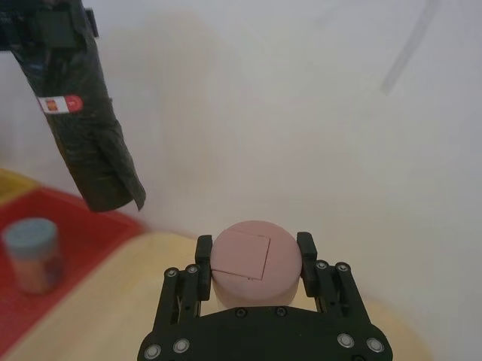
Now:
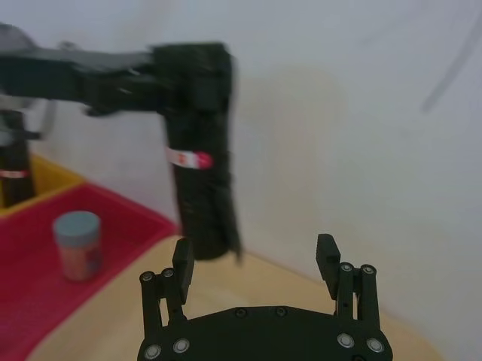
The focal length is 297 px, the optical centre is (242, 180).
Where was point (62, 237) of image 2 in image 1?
[15, 248]
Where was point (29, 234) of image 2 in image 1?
out of view
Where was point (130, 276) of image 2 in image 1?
[94, 283]
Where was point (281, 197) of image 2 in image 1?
[247, 189]
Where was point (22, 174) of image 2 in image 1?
out of view
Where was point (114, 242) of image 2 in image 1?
[75, 248]
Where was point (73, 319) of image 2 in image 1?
[30, 337]
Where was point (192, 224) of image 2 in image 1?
moved
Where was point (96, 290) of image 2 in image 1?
[56, 303]
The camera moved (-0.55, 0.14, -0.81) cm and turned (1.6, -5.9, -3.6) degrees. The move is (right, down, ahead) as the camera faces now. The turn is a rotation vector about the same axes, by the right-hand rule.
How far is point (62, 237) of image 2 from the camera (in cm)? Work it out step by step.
In image 1: (15, 248)
Lens distortion: small
Without the rotation = (15, 248) rotated by (-1.6, 5.9, 3.6) degrees = (55, 239)
Shift in x = 55 − 62 = -7 px, too small to triangulate
Depth ≈ 34.3 cm
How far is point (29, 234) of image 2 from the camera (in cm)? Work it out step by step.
In image 1: out of view, so can't triangulate
Depth ≈ 39.7 cm
